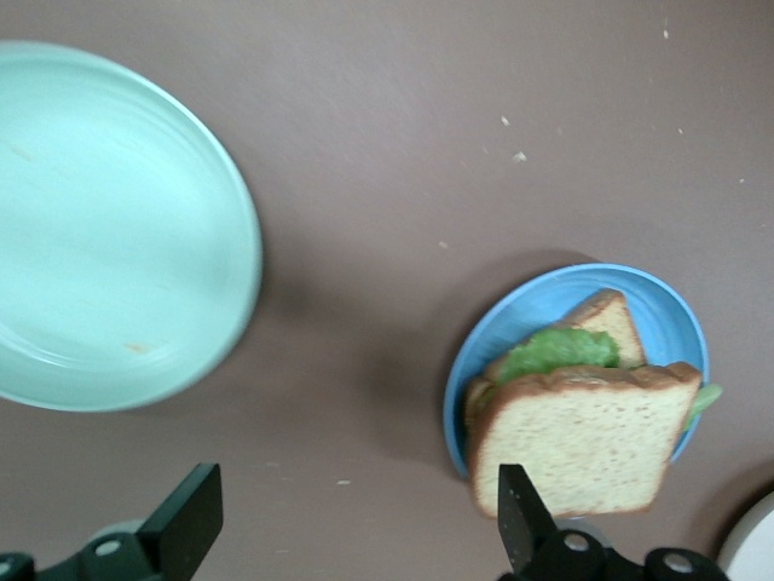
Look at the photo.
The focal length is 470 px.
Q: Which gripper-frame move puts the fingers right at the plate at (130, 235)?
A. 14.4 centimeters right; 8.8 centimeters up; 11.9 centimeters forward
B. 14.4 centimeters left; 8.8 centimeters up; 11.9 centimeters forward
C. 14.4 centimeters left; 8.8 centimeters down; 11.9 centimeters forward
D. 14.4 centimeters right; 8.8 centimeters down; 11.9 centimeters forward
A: B
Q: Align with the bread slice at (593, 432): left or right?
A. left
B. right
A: B
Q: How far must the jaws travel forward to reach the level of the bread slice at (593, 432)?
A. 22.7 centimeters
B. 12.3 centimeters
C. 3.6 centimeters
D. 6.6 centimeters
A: B
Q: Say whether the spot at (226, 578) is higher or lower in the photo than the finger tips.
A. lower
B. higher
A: A
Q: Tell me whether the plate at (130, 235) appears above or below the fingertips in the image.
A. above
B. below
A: A
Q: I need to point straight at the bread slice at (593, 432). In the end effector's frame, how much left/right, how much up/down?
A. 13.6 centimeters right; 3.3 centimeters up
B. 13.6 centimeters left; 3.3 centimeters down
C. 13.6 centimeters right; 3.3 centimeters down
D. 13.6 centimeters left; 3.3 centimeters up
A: C
